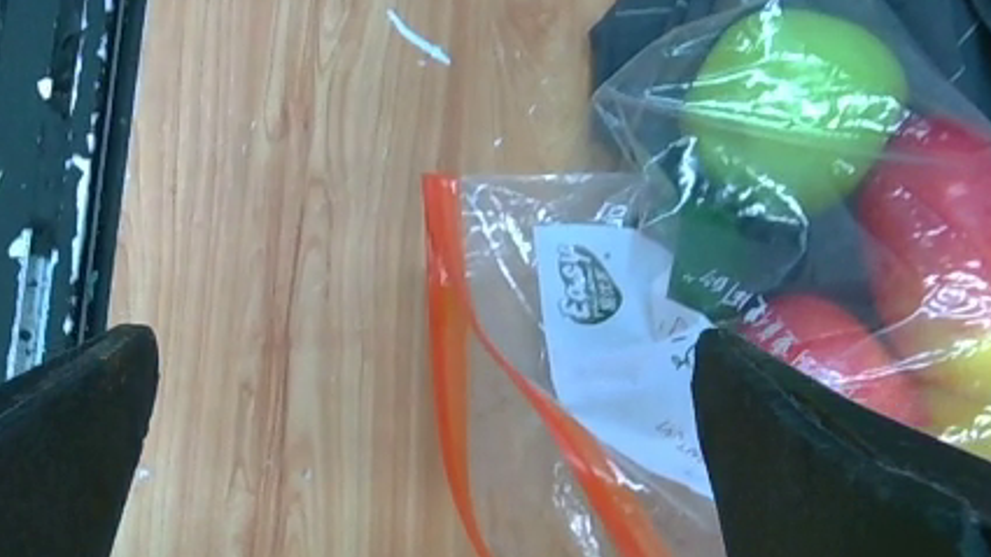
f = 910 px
**If the robot turns its camera a little to the left, does the red fruit at (805, 332) move toward the middle of the view?**
no

**After spinning the image half a turn, is the lime green fruit at (796, 101) on the right-hand side?**
no

**After turning the picture upside down, would the lime green fruit at (796, 101) end up nearer the bottom edge than the red fruit at (805, 332)?**
yes

**If the robot collected items in top-down order as shown in the photo, which of the red fruit at (805, 332) or the lime green fruit at (796, 101) would be collected later?**
the red fruit

